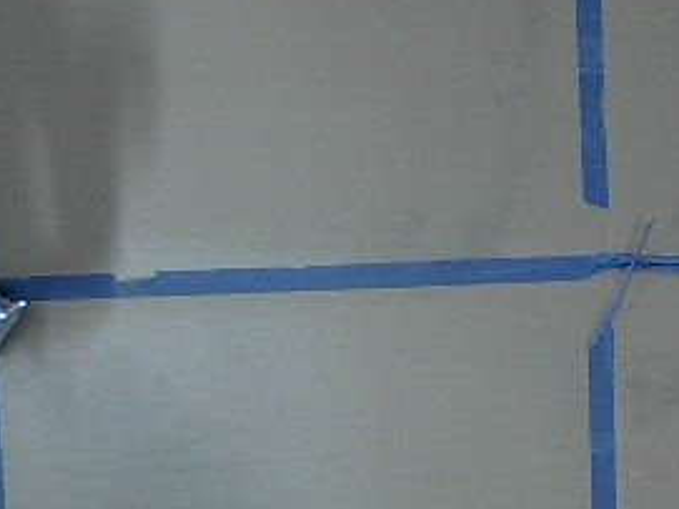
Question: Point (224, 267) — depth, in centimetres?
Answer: Roughly 48 cm.

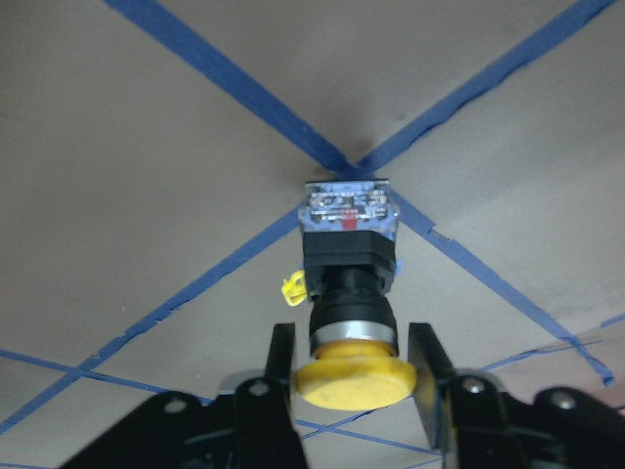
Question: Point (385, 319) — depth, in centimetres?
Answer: Roughly 14 cm.

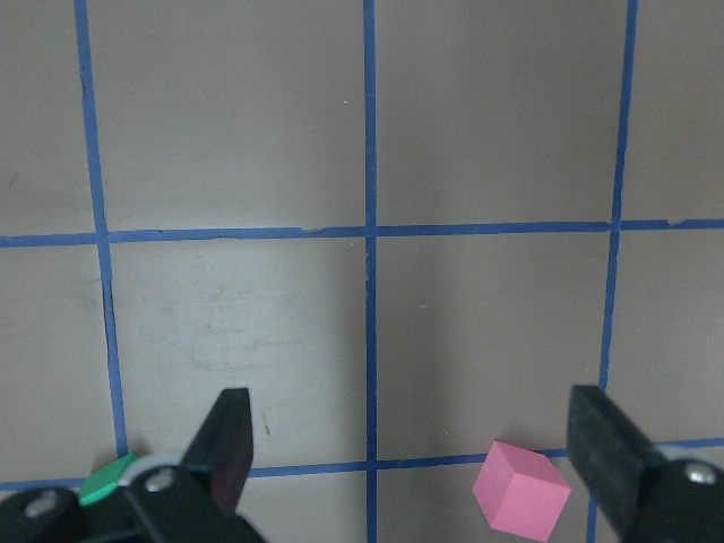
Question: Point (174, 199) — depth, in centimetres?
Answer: Roughly 46 cm.

